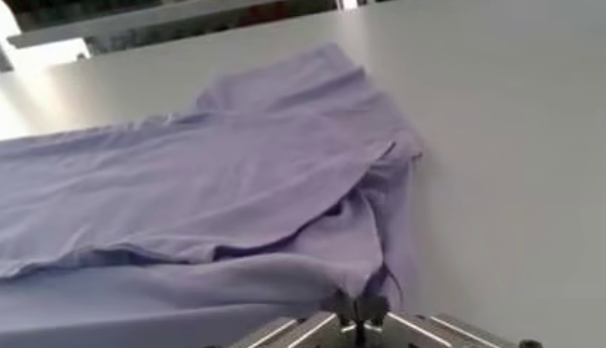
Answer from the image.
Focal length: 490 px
How far off is point (181, 244) from point (175, 213)? (in inches)
approximately 2.6 in
From where the camera stands, is point (137, 78) or point (181, 244) closer?
point (181, 244)
Report the depth value at point (603, 59). (in inches)
approximately 16.6 in
Compute the depth of point (50, 213) in camera coordinates. (in inches)
approximately 16.7 in
Between point (493, 254) and point (175, 213), which is at greater depth?
point (175, 213)
